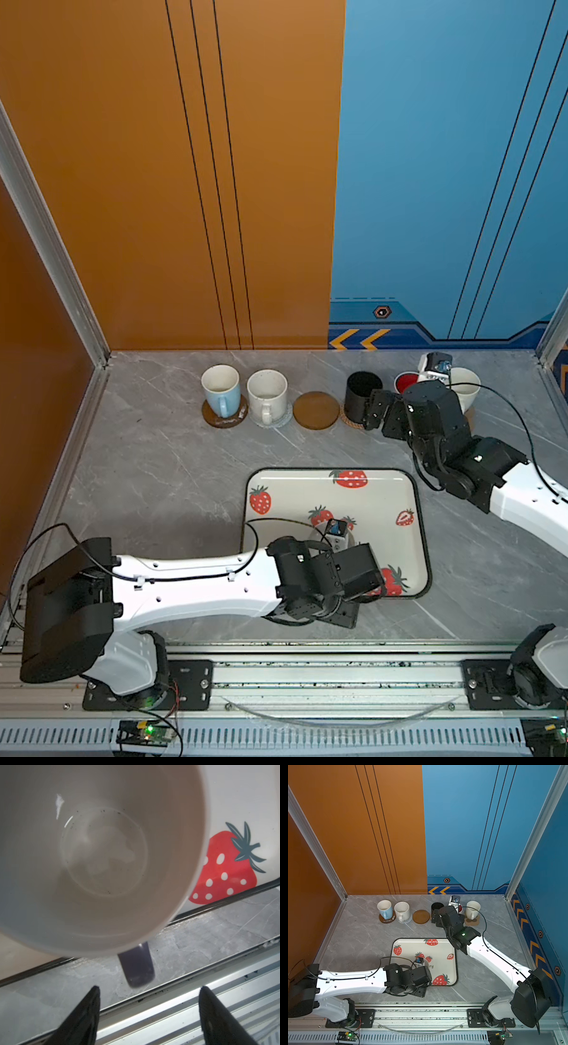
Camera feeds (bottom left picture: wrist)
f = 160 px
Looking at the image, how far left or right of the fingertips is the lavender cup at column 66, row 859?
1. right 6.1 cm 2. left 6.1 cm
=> 2.
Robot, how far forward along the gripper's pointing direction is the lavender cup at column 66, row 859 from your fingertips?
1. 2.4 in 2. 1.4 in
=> 1.
